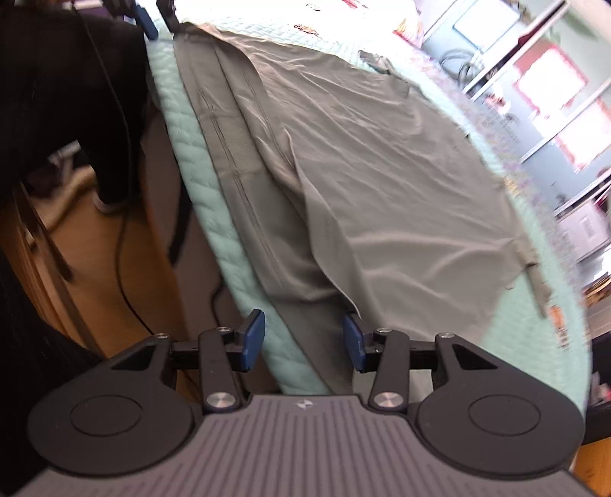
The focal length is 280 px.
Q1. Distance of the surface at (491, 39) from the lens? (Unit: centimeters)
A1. Close to 159.4 cm.

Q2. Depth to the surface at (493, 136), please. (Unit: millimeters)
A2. 1030 mm from the camera.

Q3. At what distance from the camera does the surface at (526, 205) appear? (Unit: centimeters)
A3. Maybe 70.6 cm.

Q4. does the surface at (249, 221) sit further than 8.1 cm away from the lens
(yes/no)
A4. Yes.

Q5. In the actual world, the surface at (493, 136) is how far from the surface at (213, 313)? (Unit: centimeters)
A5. About 136.1 cm.

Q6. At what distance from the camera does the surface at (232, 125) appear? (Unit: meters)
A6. Roughly 0.215 m.

